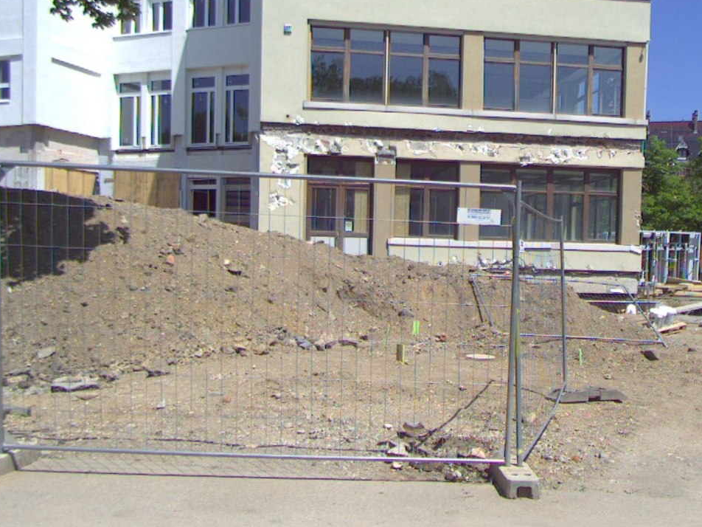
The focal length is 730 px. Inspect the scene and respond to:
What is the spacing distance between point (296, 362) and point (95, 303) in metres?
2.95

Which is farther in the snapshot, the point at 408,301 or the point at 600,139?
the point at 600,139

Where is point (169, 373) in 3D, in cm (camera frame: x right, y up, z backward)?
(-204, -120, -835)

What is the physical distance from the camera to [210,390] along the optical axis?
746cm

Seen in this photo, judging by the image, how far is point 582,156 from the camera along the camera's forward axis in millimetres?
24718

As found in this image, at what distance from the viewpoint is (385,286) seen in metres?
14.0

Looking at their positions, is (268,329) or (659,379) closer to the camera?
(659,379)

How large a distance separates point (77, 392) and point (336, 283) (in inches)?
286

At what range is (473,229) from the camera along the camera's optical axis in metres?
24.5

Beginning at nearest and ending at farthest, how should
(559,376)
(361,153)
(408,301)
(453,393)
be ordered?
1. (453,393)
2. (559,376)
3. (408,301)
4. (361,153)

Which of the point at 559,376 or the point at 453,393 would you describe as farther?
the point at 559,376

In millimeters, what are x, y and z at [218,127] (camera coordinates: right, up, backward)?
(-5493, 5463, -30794)

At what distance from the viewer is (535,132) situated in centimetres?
2471

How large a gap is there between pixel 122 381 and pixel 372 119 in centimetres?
1738

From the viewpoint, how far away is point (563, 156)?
2469 cm

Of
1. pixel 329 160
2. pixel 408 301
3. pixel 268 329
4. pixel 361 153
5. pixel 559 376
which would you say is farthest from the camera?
pixel 329 160

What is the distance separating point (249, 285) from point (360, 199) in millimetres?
12898

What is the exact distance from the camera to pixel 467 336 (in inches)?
478

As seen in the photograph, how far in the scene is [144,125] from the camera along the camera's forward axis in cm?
3230

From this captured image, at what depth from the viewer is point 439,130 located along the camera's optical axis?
2449 cm

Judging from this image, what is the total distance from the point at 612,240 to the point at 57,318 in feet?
65.8

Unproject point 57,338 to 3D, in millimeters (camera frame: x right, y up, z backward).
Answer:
(-3669, -905, -9365)

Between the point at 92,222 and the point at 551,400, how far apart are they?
24.3 ft
